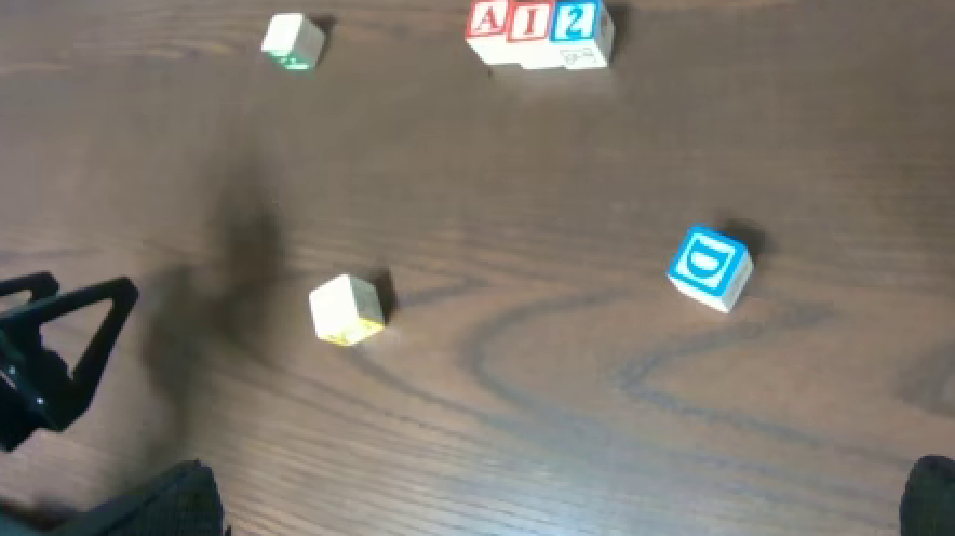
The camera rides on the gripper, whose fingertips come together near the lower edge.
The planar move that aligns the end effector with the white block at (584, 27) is 1.7 cm right and 2.4 cm up.
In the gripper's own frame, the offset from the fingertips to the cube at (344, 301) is 12.6 cm left, 12.6 cm down and 29.9 cm forward.
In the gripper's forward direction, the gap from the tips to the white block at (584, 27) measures 35.9 cm.
